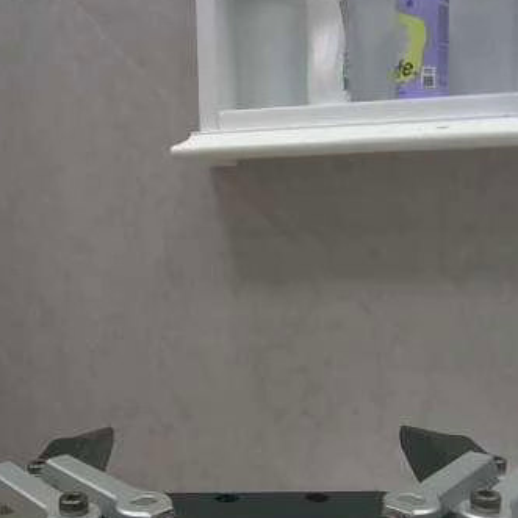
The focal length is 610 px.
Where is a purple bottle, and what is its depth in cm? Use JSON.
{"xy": [423, 0], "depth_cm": 50.5}
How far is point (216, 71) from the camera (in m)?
0.541
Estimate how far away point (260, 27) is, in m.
0.617
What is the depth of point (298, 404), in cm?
66.0
